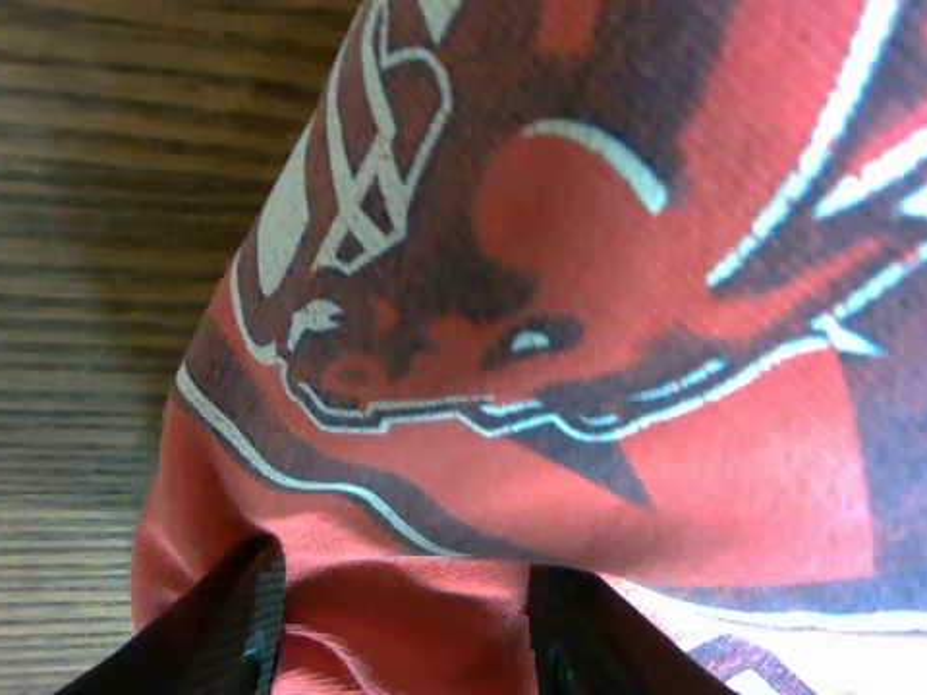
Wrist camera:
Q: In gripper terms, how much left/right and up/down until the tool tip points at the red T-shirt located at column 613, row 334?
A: Right 24 mm; up 42 mm
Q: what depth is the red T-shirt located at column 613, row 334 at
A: 72 mm
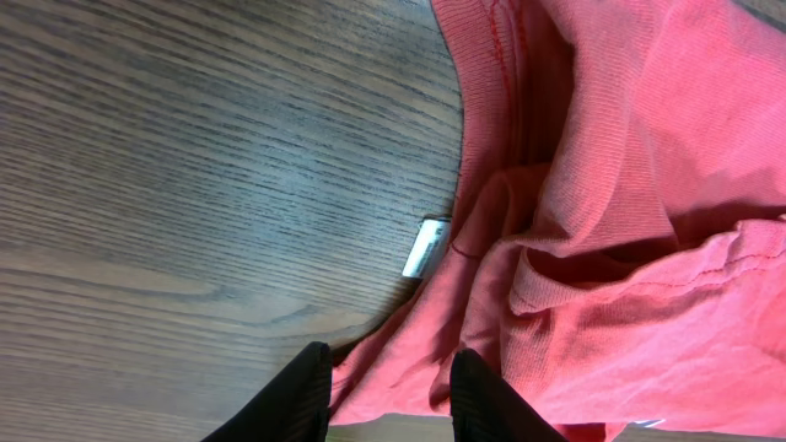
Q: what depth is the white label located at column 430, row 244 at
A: 161 mm
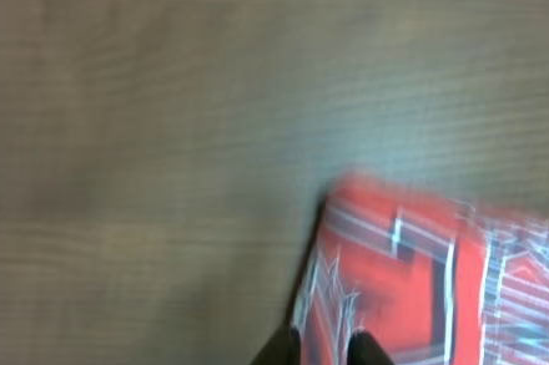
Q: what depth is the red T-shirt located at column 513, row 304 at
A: 221 mm
